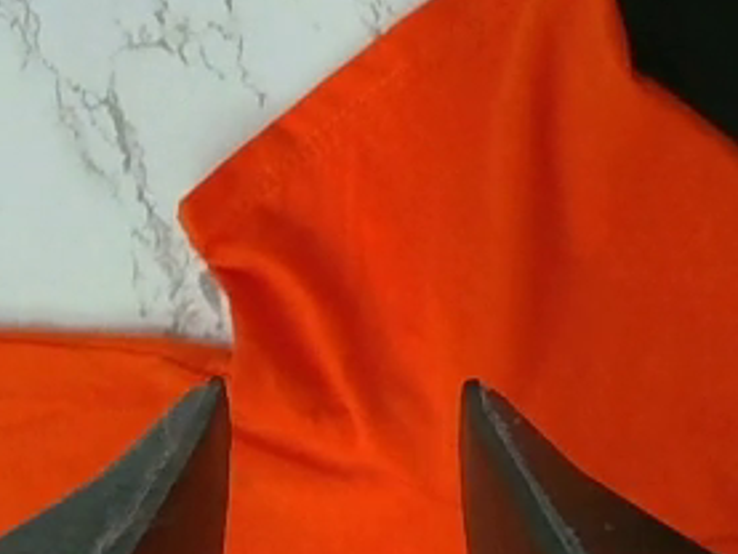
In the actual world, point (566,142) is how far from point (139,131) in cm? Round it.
14
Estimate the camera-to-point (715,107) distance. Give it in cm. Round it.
25
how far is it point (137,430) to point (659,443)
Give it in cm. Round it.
17
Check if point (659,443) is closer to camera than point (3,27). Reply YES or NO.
YES
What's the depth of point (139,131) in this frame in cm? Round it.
34
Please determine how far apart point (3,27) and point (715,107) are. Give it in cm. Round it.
23
